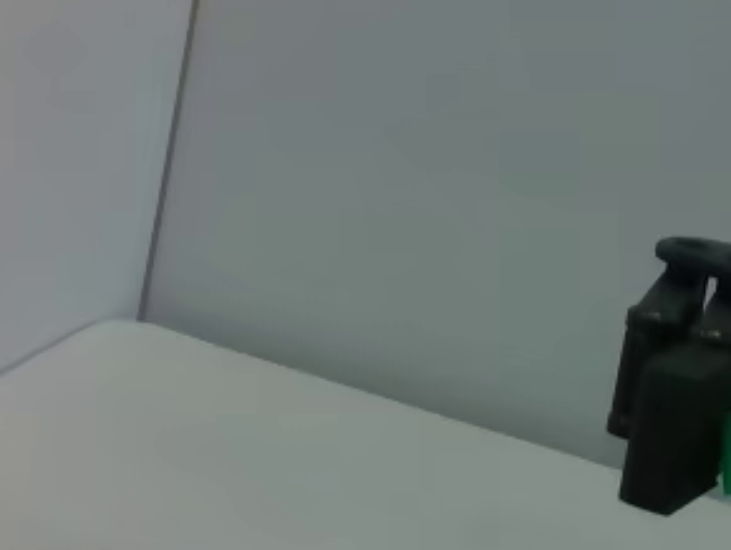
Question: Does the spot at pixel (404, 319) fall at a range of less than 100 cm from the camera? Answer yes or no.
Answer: yes

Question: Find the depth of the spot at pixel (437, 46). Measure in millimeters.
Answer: 787 mm

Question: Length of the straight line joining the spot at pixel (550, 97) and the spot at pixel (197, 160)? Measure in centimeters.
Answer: 19.3 cm

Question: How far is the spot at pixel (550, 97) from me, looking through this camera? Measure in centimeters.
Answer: 77.7 cm

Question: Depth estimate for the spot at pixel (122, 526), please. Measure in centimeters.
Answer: 61.5 cm

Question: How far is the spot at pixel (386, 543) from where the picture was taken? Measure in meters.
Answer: 0.652 m

